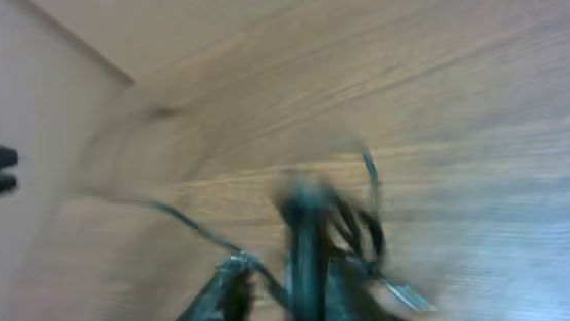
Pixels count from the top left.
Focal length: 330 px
From where the picture was taken, the point at (x=66, y=249) is about 0.700 m away.
Between the point at (x=7, y=265) and the point at (x=433, y=70), the distance is 0.929 m.
The point at (x=48, y=139) appears at a camera distance of 0.838 m.
Of the point at (x=7, y=265) and the point at (x=164, y=250), the more distant from the viewpoint is the point at (x=7, y=265).
The vector from the point at (x=460, y=49) to the point at (x=487, y=59) has a length of 0.036 m.
The camera is separated from the point at (x=433, y=70) by 0.372 m.
The depth of the point at (x=460, y=49) is 0.363 m.
